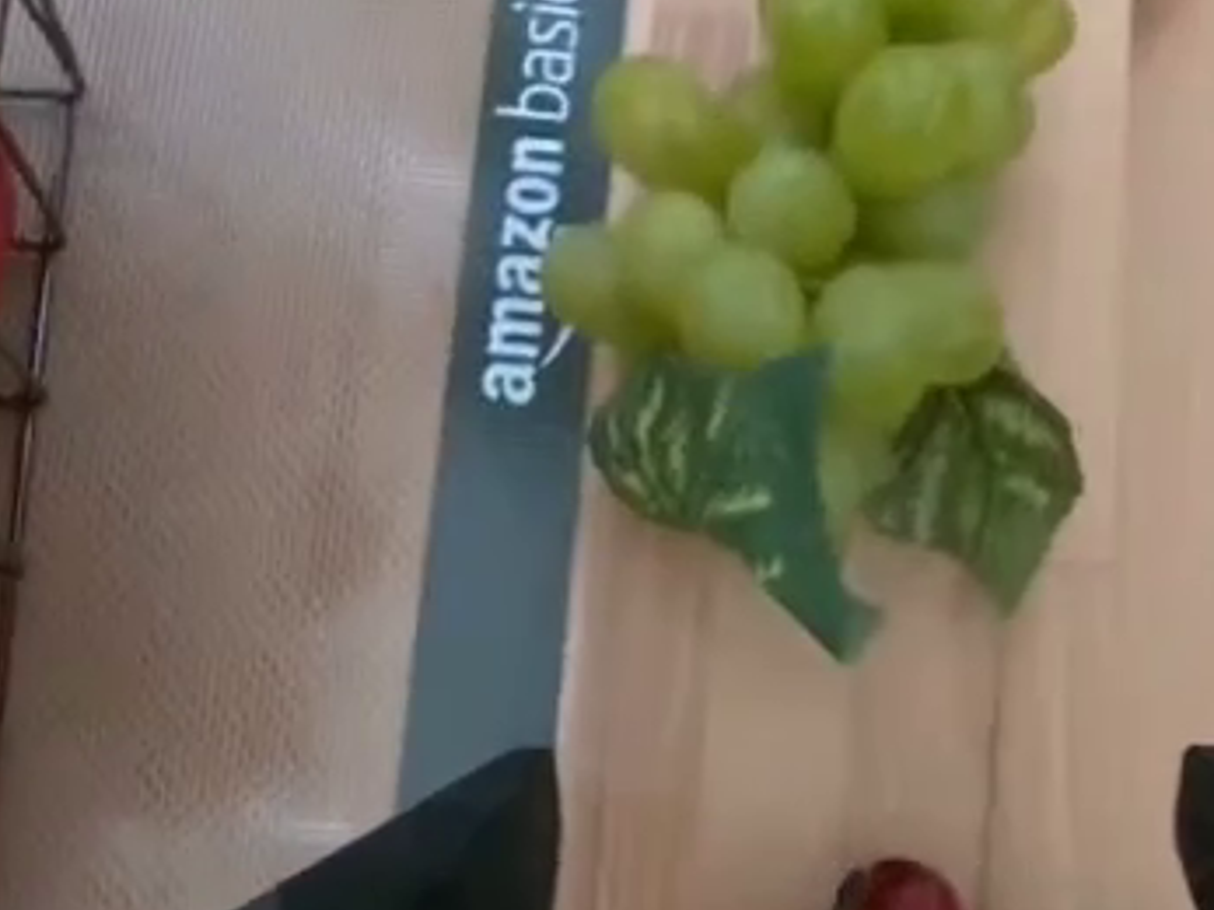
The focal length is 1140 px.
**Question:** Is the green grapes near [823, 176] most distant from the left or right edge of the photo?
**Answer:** Left.

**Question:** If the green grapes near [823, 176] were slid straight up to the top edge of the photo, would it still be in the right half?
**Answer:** Yes.

